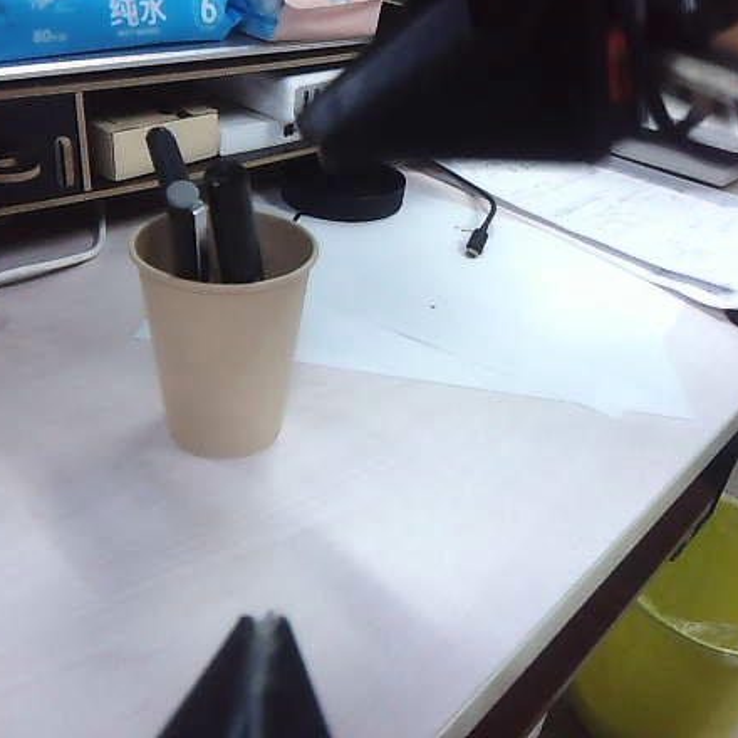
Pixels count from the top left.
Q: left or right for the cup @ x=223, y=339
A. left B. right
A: A.
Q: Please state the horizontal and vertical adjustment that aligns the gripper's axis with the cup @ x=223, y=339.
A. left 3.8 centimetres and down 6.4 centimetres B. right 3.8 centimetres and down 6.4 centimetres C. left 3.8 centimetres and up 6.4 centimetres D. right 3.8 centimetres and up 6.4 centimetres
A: A.
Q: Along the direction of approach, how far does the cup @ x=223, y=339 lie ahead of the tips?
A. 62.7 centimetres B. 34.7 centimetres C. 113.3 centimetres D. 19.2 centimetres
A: D.
